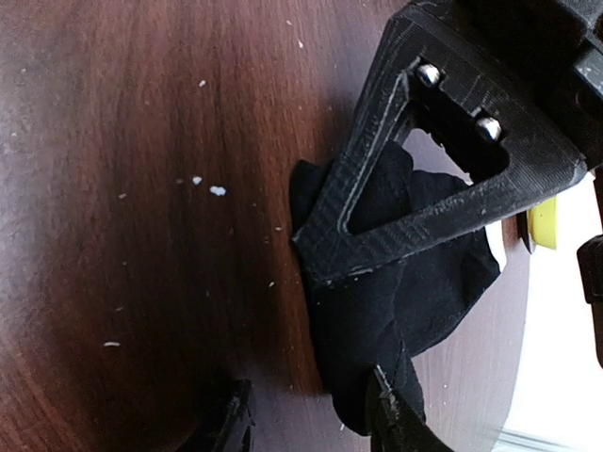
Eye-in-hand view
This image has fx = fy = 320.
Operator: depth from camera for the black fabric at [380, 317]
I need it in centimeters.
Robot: 9.5
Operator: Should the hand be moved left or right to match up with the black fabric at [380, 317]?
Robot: right
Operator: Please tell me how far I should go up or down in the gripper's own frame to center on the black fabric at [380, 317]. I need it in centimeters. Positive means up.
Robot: +2.2
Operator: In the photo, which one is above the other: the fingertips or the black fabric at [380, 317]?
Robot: the black fabric at [380, 317]
